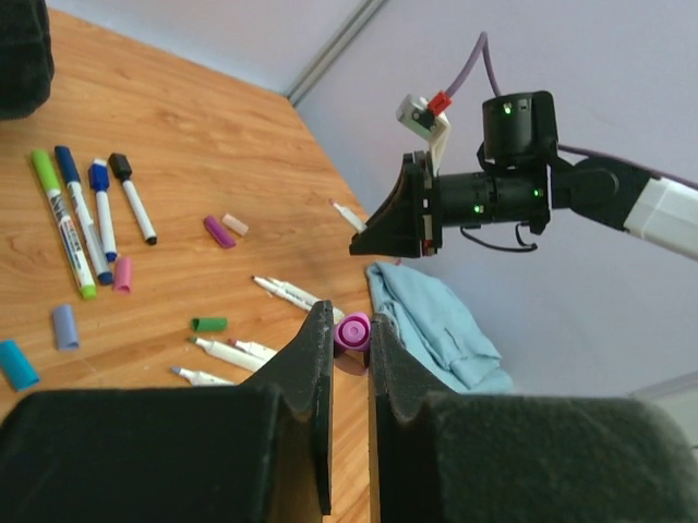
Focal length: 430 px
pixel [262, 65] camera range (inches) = 31.8
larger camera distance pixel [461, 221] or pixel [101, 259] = pixel [461, 221]
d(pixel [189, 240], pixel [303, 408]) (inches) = 15.8
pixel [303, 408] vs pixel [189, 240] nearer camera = pixel [303, 408]
